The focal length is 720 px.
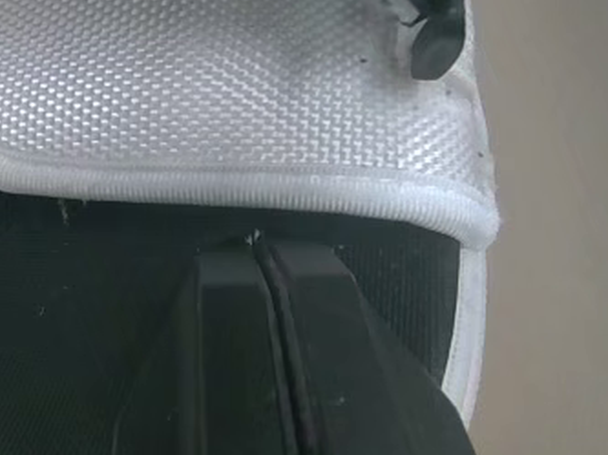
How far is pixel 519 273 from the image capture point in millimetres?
119

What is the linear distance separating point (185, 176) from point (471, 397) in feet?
0.171

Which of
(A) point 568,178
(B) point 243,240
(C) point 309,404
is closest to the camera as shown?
(C) point 309,404

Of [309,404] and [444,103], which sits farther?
[444,103]

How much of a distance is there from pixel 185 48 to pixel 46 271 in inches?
1.48

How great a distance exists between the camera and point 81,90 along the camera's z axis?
0.324 feet

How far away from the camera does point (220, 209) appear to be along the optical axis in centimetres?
9.5

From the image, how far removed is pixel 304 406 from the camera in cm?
6.0

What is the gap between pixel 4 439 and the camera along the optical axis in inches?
3.67

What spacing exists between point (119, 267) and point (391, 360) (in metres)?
0.046

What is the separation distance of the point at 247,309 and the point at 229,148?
0.031m

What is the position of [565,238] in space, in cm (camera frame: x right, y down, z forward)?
(4.1, 0.2, 12.2)

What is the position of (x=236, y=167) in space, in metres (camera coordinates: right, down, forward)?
(-0.009, -0.008, 0.092)

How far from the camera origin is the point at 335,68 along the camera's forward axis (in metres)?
0.096

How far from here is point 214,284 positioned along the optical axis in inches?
2.80

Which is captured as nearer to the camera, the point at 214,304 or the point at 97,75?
the point at 214,304

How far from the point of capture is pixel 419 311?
0.318 feet

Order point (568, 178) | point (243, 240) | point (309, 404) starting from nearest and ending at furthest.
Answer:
point (309, 404) → point (243, 240) → point (568, 178)

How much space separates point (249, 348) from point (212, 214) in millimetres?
35

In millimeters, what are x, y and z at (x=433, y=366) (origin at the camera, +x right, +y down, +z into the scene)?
(17, 18, 99)

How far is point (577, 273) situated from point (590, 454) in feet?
0.092

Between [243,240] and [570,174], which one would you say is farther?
[570,174]

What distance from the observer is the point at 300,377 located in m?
0.061
